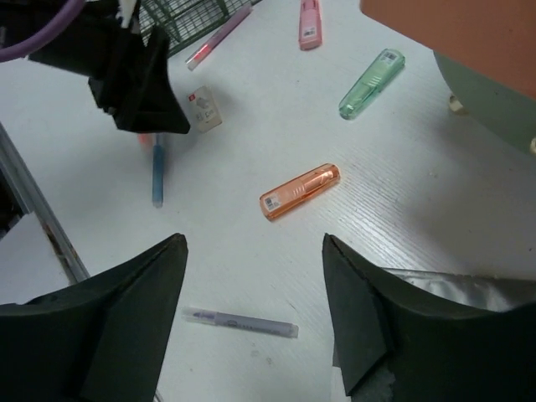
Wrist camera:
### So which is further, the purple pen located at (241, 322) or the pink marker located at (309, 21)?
The pink marker.

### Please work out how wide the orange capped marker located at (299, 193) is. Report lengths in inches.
1 in.

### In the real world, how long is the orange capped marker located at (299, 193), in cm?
9 cm.

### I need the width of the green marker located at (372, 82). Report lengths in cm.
3 cm.

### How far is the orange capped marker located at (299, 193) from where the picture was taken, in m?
0.32 m.

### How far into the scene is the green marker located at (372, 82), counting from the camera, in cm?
34 cm.

